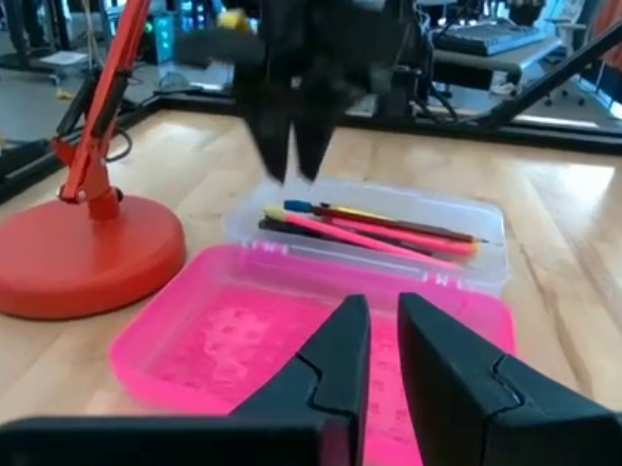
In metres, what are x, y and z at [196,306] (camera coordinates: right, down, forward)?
(-0.080, 0.052, 0.343)

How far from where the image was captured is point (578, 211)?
1.704 ft

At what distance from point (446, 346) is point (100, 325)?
311 millimetres

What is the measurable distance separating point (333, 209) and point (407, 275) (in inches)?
5.10

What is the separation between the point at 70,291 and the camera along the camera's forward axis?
33.3 cm

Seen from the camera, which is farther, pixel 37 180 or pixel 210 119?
pixel 210 119

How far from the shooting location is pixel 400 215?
1.535 feet

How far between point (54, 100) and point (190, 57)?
13.723 ft

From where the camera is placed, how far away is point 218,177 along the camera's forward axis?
564 mm

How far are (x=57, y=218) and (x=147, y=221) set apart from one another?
0.074m

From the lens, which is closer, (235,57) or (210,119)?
(235,57)

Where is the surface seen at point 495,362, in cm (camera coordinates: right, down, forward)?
(2.7, 1.9, 7.0)

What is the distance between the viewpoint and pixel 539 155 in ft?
2.231

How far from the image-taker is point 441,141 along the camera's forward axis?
0.716 meters

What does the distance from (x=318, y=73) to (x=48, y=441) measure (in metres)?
0.334

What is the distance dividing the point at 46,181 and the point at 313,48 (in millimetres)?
350

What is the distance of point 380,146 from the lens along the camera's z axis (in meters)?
0.684

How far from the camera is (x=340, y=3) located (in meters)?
0.324

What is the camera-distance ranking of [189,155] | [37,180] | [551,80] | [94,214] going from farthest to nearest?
[551,80], [189,155], [37,180], [94,214]

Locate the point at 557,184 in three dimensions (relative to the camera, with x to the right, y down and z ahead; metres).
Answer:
(0.310, -0.061, 0.586)

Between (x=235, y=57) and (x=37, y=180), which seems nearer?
(x=235, y=57)

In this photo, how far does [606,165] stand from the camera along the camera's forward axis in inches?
25.72

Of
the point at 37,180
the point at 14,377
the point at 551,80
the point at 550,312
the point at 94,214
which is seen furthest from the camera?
the point at 551,80
